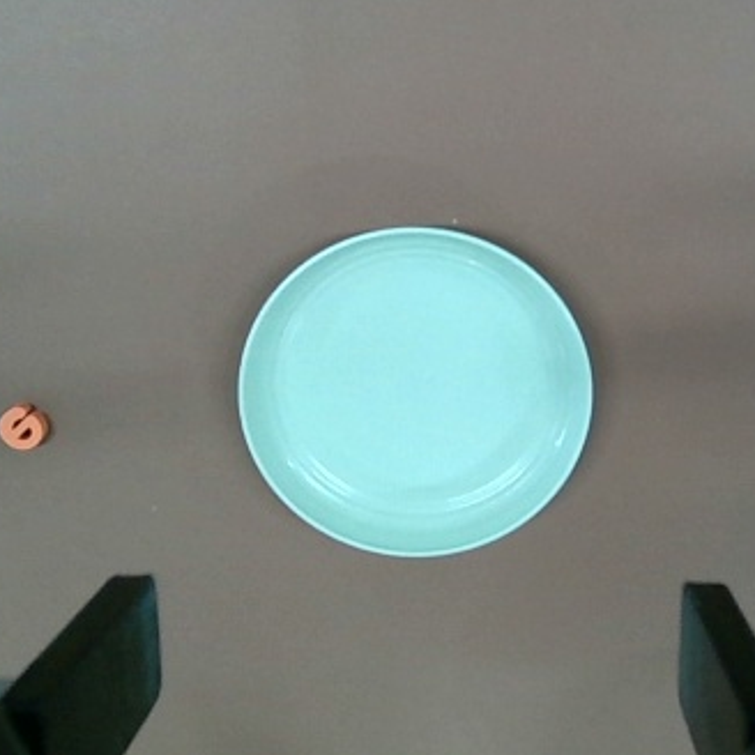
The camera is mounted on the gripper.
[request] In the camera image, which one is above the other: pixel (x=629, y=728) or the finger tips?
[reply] the finger tips
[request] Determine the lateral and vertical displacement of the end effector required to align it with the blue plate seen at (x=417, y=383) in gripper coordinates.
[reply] left by 2.5 centimetres, then down by 4.1 centimetres
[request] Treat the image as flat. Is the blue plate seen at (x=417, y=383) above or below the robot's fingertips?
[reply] above
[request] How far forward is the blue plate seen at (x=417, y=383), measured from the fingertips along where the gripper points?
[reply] 34.4 centimetres
